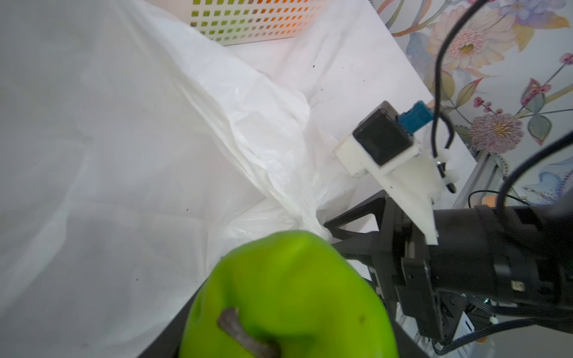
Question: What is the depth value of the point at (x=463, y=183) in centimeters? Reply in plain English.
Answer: Seen from the camera, the point at (x=463, y=183) lies at a depth of 39 cm.

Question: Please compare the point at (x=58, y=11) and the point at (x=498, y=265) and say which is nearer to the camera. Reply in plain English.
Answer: Checking the point at (x=58, y=11) against the point at (x=498, y=265), the one with less depth is the point at (x=498, y=265).

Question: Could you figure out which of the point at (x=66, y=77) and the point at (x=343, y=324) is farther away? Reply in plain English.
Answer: For the point at (x=66, y=77) versus the point at (x=343, y=324), the deeper object is the point at (x=66, y=77).

